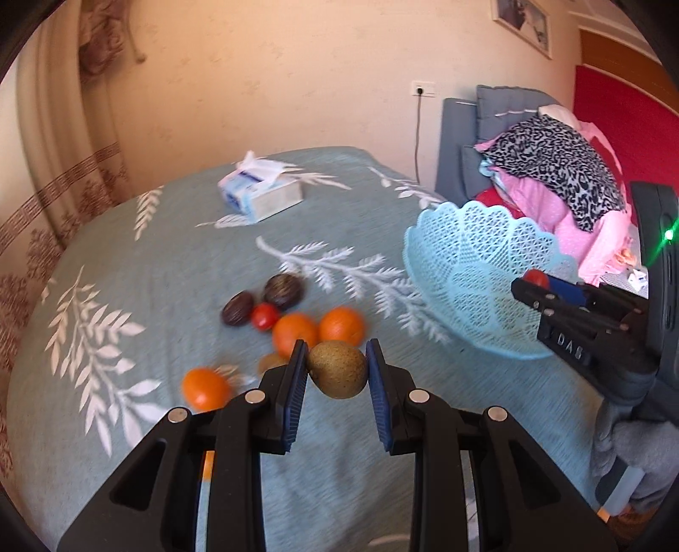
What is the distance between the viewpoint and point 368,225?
0.366 metres

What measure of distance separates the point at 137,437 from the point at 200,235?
11.65 inches

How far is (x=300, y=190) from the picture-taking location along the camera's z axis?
44.7 cm

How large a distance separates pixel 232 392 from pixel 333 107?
1250mm

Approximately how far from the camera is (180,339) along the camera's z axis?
23.3 cm

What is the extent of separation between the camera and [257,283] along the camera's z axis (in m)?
0.289

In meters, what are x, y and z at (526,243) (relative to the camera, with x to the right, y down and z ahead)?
(0.243, -0.047, 0.270)

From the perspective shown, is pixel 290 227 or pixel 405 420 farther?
pixel 290 227

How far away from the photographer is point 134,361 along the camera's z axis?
0.680ft

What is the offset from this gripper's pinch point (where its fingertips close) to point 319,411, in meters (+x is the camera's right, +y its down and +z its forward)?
(-0.013, 0.067, 0.056)

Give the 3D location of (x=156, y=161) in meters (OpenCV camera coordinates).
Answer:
(-0.778, -0.512, 0.846)

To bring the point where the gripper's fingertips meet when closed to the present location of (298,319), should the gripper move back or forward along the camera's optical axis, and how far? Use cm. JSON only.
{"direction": "forward", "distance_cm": 8.5}

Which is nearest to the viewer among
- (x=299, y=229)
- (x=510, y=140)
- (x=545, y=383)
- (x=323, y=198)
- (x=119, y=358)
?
(x=545, y=383)

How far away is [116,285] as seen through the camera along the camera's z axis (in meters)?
0.285

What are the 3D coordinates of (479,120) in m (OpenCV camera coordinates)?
(0.856, -0.957, 1.179)

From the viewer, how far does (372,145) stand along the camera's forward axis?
125.3 cm

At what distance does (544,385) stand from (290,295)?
267 mm

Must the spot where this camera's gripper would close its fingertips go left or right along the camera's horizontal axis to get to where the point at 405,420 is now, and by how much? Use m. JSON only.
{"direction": "right", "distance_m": 0.020}

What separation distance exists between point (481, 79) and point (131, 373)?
2100 mm

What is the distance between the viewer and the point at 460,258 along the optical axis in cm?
29.8

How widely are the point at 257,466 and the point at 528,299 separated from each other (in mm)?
197

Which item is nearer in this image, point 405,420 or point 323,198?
point 405,420

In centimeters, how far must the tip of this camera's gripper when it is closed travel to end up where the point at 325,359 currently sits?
2.6

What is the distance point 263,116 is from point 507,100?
1.424m

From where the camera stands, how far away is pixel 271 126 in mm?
994

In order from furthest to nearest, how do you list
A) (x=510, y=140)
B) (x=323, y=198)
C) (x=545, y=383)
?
(x=510, y=140) → (x=323, y=198) → (x=545, y=383)

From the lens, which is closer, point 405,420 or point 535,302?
point 405,420
